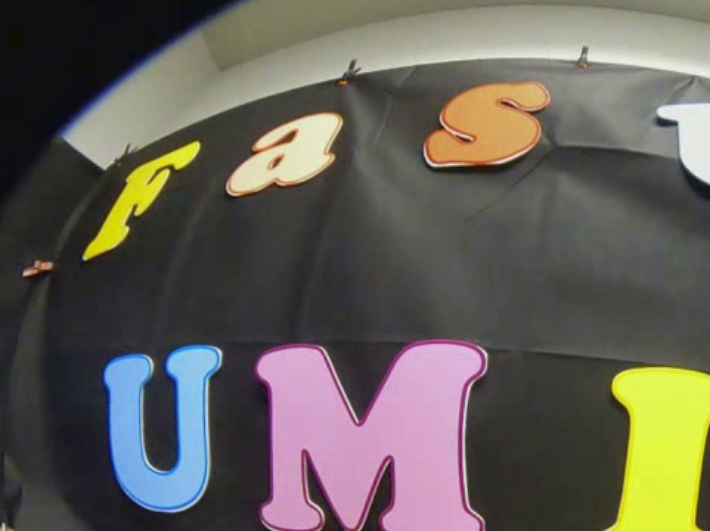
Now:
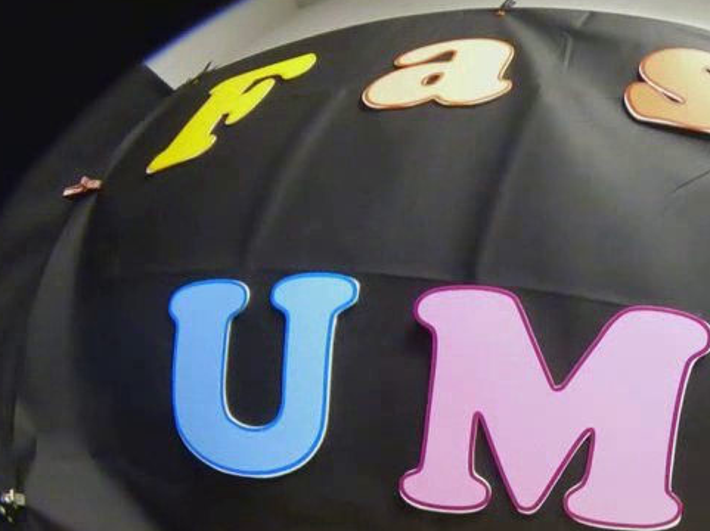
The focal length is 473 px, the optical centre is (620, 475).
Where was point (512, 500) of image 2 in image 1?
[340, 523]
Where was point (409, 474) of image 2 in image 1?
[265, 504]
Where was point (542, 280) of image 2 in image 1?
[344, 332]
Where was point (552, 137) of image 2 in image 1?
[358, 200]
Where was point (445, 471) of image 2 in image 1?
[288, 500]
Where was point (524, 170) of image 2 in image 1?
[334, 235]
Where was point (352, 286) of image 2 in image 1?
[216, 354]
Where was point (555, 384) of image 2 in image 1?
[357, 420]
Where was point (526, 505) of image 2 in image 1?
[351, 527]
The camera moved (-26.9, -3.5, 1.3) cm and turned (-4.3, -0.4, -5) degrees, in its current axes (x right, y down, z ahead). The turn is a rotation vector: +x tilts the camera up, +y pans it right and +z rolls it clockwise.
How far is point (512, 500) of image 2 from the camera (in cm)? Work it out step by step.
Same point in image 1: (340, 523)
Lens distortion: too large to triangulate
Depth ≈ 60.2 cm
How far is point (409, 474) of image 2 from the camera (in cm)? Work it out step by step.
Same point in image 1: (265, 504)
Lens distortion: too large to triangulate
Depth ≈ 57.7 cm
